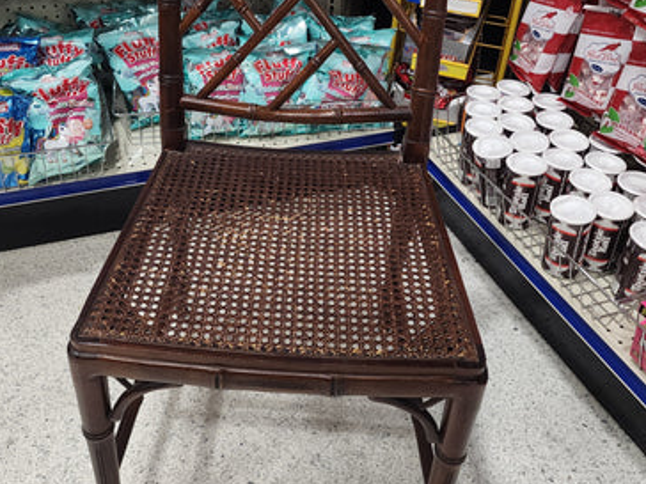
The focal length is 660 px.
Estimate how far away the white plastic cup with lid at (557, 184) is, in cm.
167.5
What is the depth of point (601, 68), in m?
1.85
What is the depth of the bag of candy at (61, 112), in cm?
184.6
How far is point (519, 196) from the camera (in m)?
1.71
